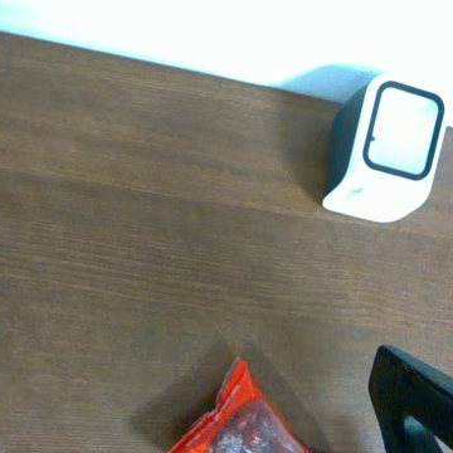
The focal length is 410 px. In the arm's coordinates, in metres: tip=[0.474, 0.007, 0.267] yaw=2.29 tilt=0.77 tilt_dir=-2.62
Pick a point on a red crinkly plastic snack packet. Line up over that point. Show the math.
Red crinkly plastic snack packet: at (243, 428)
Spot straight below the gripper: (112, 358)
Error right in the image ≈ 0.106 m
Error up in the image ≈ -0.053 m
Image right, in the arm's axes = (cos(yaw), sin(yaw)) = (cos(2.29), sin(2.29)) = (-0.659, 0.752)
Image up, in the arm's axes = (-sin(yaw), cos(yaw)) = (-0.752, -0.659)
Move = error right * image right + error up * image up = 0.106 * (-0.659, 0.752) + (-0.053) * (-0.752, -0.659) = (-0.030, 0.115) m
Target = tip + move = (0.474, 0.007) + (-0.030, 0.115) = (0.444, 0.122) m
Length of the move = sqrt((-0.030)^2 + 0.115^2) = 0.119 m
Lined up before the move (within 0.02 m)? 0.119 >= 0.02, so no
